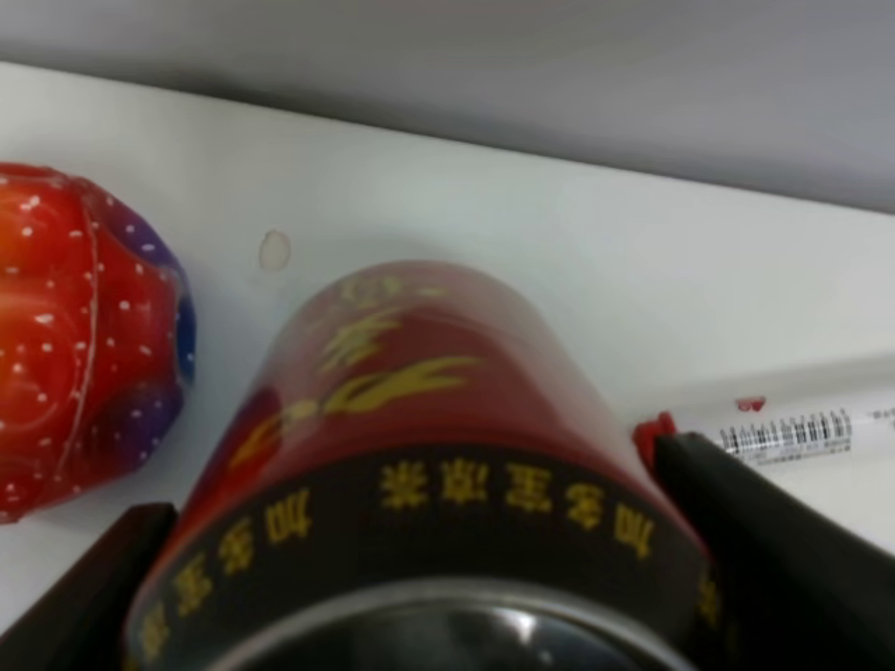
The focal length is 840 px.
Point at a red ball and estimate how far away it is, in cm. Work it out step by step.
Position in the image: (79, 350)
Edge pixels: (97, 186), (97, 484)
Size in the image = 484 - 186 = 298 px
Real size: about 5.4 cm
Distance from the camera = focal length * real size / size in the image = 840 * 5.4 / 298 = 15.2 cm
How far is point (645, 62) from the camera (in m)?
0.175
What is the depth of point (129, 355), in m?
0.148
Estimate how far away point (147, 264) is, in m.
0.153
